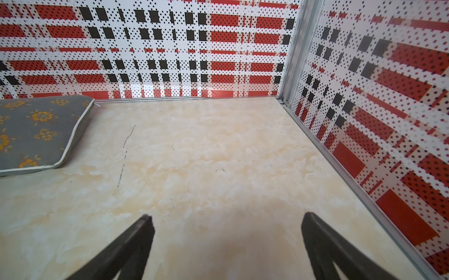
find the forward offset of the grey flowered cushion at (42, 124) from the fingertips along the tool axis
In centimetres, please.
roughly 16.3 cm
Quick one: lateral offset from the jaws to the grey flowered cushion, in centimetres?
28.9 cm left
